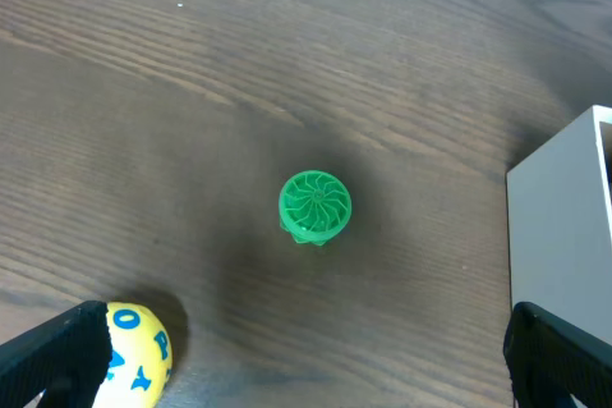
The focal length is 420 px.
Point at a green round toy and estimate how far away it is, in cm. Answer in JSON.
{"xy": [314, 196], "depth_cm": 29.5}
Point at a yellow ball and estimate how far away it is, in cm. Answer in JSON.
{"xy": [138, 375], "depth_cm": 20.6}
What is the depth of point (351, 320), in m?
0.29
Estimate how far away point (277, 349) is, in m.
0.27
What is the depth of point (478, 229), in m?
0.33
